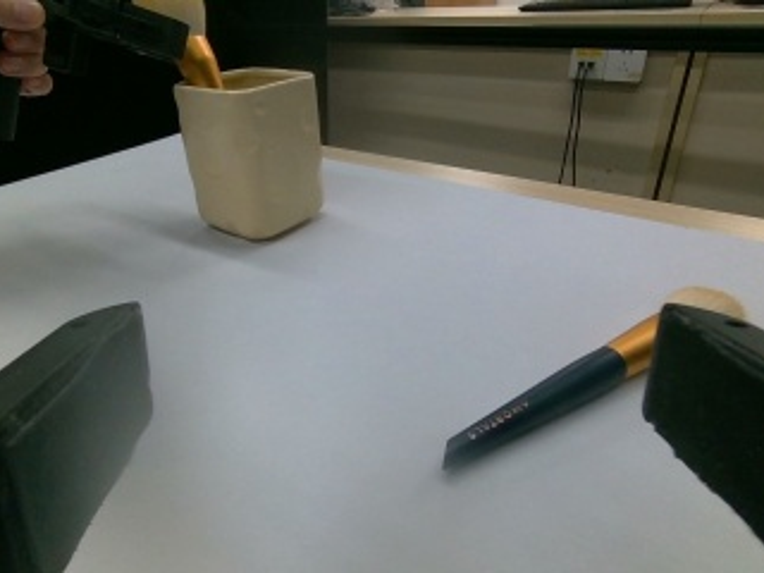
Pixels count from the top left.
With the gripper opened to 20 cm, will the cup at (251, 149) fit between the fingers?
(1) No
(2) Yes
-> 2
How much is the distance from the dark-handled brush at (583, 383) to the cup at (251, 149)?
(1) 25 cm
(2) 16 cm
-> 1
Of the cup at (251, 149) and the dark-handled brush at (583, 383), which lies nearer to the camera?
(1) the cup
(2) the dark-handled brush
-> 2
